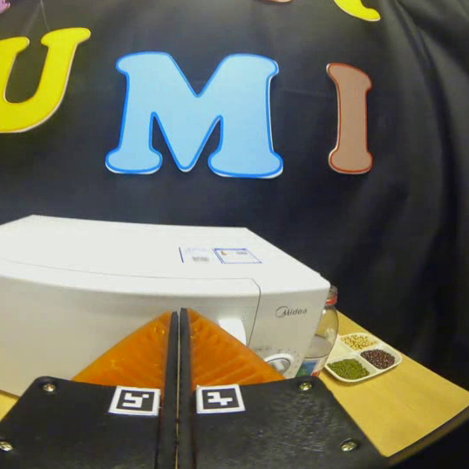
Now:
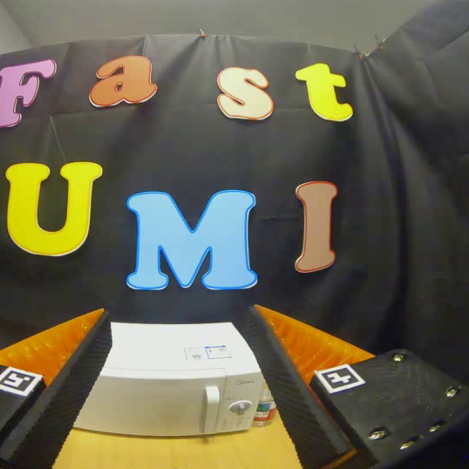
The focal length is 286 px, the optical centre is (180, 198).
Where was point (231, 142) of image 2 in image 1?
[247, 16]
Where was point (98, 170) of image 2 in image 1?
[85, 33]
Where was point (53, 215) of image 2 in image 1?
[24, 85]
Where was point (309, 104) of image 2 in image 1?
[332, 0]
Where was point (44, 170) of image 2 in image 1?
[23, 42]
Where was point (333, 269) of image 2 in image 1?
[371, 177]
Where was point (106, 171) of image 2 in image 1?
[95, 34]
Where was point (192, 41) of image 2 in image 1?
out of view
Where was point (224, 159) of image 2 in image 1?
[239, 28]
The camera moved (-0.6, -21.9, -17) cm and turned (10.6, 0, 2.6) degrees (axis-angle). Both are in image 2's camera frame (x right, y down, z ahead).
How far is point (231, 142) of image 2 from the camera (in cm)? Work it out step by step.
Same point in image 1: (247, 16)
Lens distortion: too large to triangulate
Depth ~ 78.9 cm
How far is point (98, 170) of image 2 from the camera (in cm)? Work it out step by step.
Same point in image 1: (85, 33)
Lens distortion: too large to triangulate
Depth ~ 76.8 cm
